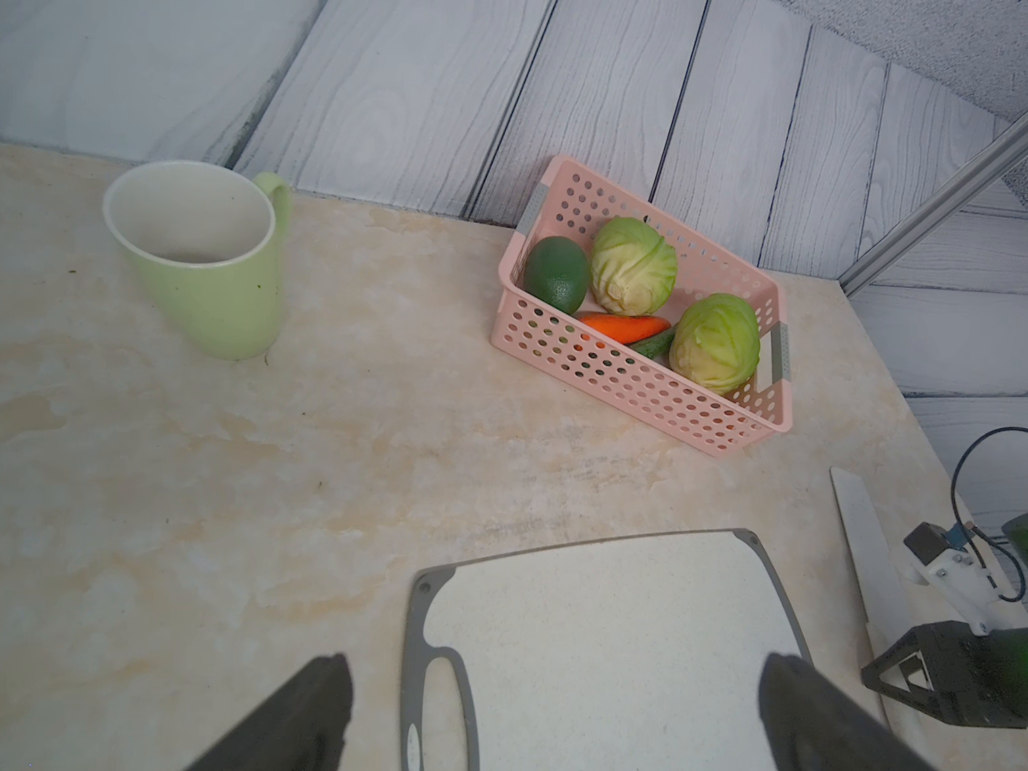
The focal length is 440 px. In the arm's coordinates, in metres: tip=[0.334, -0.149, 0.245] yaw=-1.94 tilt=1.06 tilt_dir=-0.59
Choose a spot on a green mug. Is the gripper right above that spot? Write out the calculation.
Green mug: at (196, 223)
Going straight down, the gripper lands at: (408, 687)
Error right in the picture ≈ -0.180 m
Error up in the picture ≈ 0.238 m
Picture right, in the arm's axes = (cos(yaw), sin(yaw)) = (cos(-1.94), sin(-1.94)) = (-0.361, -0.933)
Picture up, in the arm's axes = (-sin(yaw), cos(yaw)) = (0.933, -0.361)
Move = error right × picture right + error up × picture up = -0.180 × (-0.361, -0.933) + 0.238 × (0.933, -0.361) = (0.287, 0.082) m
Goal = tip + move = (0.334, -0.149) + (0.287, 0.082) = (0.621, -0.067) m
Distance to move = √(0.287² + 0.082²) = 0.298 m
Lined up (within 0.02 m)? 0.298 ≥ 0.02, so no
